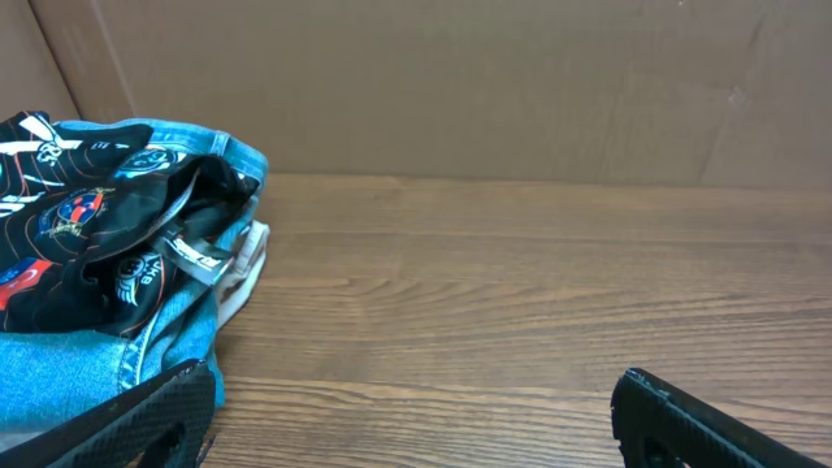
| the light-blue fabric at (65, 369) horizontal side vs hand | left |
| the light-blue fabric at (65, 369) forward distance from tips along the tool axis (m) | 0.09 |
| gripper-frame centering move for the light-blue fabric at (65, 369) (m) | left by 0.18, then down by 0.09 |
